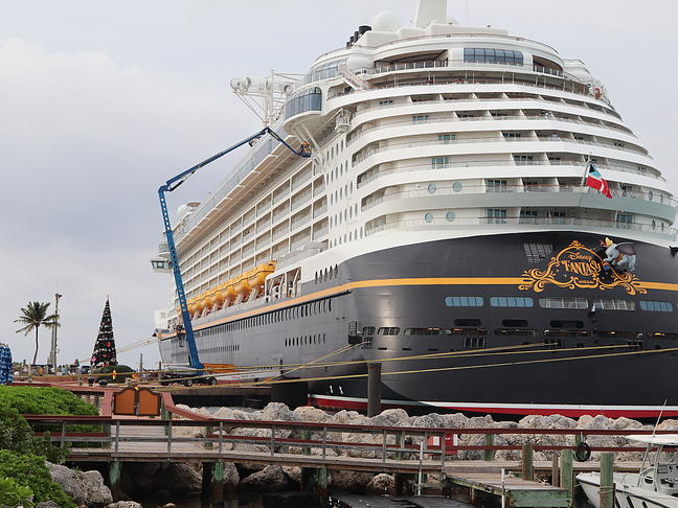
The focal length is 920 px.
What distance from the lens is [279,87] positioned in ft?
217

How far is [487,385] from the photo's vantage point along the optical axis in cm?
2984

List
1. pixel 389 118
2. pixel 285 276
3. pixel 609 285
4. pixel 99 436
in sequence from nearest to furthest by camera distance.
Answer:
pixel 99 436 < pixel 609 285 < pixel 389 118 < pixel 285 276

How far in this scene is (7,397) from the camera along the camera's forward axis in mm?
21341

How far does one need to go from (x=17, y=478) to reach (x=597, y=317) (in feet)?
70.6

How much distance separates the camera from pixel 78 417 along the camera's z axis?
19808 mm

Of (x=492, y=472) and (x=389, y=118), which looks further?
(x=389, y=118)

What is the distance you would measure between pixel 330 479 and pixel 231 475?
96.1 inches

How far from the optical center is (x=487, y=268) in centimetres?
3068

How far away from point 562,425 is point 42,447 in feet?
49.5

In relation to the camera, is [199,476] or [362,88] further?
[362,88]

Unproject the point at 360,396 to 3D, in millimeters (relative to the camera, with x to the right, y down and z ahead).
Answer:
(770, 5111, 32765)

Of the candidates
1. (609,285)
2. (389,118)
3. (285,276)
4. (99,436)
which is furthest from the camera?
(285,276)

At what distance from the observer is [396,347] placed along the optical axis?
30763 mm

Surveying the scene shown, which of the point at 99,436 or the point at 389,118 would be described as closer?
the point at 99,436

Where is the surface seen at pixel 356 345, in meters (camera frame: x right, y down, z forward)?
(0.61, 3.22, 32.22)

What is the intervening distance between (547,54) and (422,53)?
5.72 metres

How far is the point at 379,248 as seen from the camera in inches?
1276

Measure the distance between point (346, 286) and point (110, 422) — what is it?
569 inches

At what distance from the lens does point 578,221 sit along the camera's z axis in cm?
3229

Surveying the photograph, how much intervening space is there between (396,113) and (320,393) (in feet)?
37.8

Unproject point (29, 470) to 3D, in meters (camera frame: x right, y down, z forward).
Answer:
(-4.75, 3.34, 14.13)

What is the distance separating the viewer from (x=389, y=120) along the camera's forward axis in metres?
37.3
